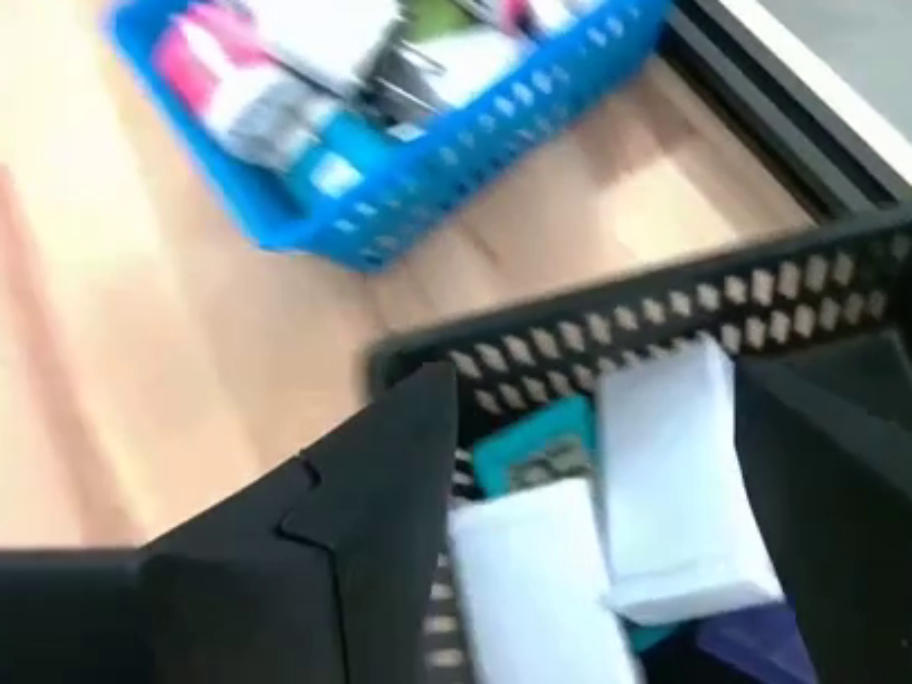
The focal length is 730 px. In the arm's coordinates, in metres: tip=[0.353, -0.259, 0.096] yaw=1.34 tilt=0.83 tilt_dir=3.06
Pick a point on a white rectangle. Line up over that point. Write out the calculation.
White rectangle: at (533, 582)
Where the gripper would land: (635, 488)
Gap right in the image ~ -0.024 m
Gap up in the image ~ -0.021 m
Image right, in the arm's axes = (cos(yaw), sin(yaw)) = (cos(1.34), sin(1.34)) = (0.229, 0.973)
Image up, in the arm's axes = (-sin(yaw), cos(yaw)) = (-0.973, 0.229)
Move = gap right * image right + gap up * image up = -0.024 * (0.229, 0.973) + (-0.021) * (-0.973, 0.229) = (0.015, -0.028) m
New position = tip + move = (0.353, -0.259) + (0.015, -0.028) = (0.368, -0.287) m
Distance to move = sqrt(0.015**2 + (-0.028)**2) = 0.032 m
Lined up before moving (within 0.02 m)? 0.032 >= 0.02, so no
